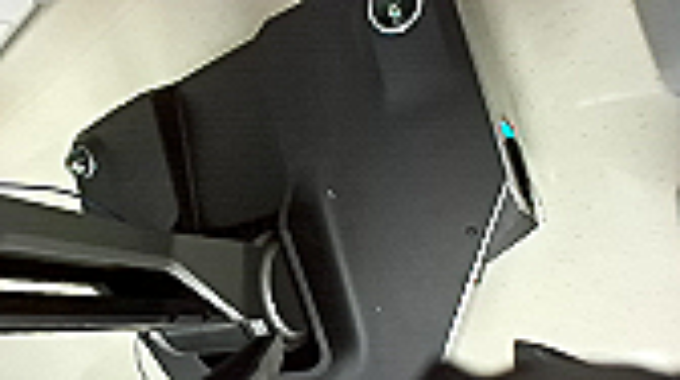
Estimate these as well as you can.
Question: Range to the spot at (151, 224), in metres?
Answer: around 0.537 meters

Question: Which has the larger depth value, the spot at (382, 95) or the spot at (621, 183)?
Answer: the spot at (621, 183)

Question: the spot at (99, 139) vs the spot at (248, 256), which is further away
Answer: the spot at (99, 139)

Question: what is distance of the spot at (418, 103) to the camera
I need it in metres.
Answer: around 0.364 meters

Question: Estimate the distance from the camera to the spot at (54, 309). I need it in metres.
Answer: around 0.252 meters

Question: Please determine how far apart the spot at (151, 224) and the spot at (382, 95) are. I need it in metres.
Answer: around 0.388 meters

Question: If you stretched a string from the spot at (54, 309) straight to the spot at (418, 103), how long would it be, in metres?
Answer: around 0.343 meters

